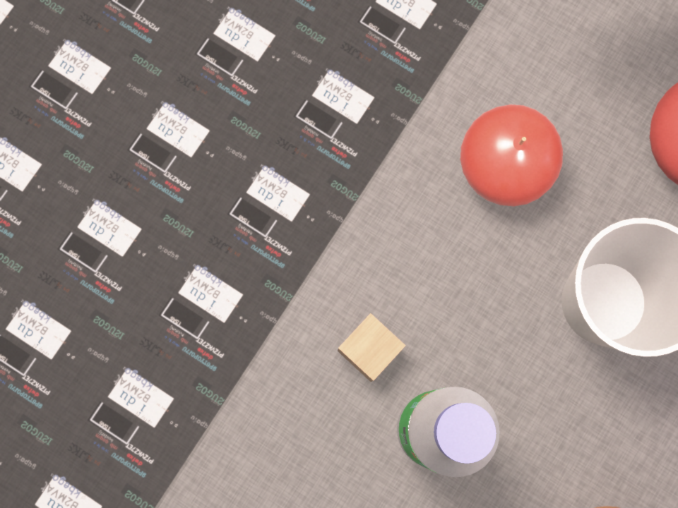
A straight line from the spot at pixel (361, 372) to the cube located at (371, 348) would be 0.030m long.
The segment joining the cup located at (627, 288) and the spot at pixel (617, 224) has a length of 0.088m.
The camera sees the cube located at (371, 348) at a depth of 0.624m.
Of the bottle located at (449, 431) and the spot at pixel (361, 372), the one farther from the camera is the spot at pixel (361, 372).
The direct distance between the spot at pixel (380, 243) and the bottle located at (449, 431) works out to 0.182m.
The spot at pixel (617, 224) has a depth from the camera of 0.586m.
